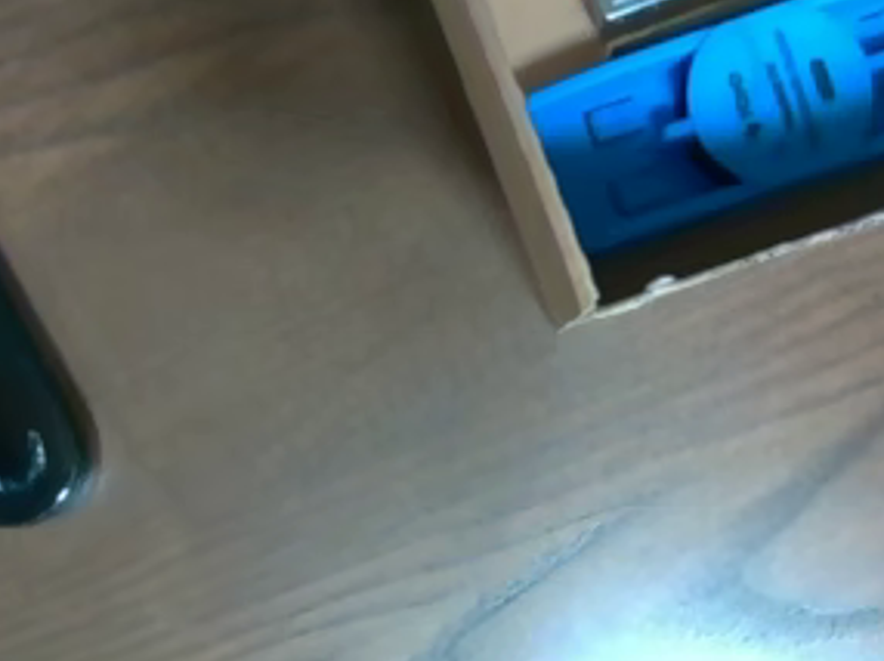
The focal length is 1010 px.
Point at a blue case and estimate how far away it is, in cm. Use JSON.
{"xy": [854, 72], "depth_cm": 29.1}
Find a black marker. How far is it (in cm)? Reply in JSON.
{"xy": [10, 412], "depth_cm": 31.0}
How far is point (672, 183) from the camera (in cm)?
30.0
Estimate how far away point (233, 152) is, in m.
0.328
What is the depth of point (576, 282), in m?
0.222
